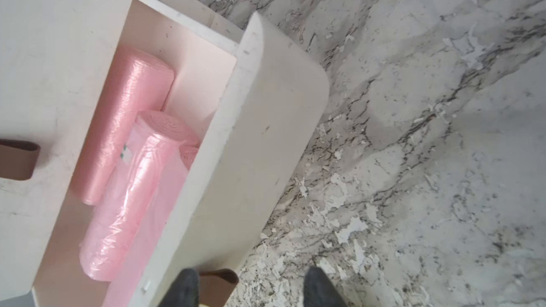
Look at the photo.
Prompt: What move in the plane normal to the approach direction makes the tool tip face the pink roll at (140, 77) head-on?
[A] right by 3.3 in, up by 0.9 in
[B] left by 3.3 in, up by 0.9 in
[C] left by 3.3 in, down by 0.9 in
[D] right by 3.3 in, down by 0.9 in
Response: [B] left by 3.3 in, up by 0.9 in

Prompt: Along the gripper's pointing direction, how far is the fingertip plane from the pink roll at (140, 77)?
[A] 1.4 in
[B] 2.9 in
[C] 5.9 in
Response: [C] 5.9 in

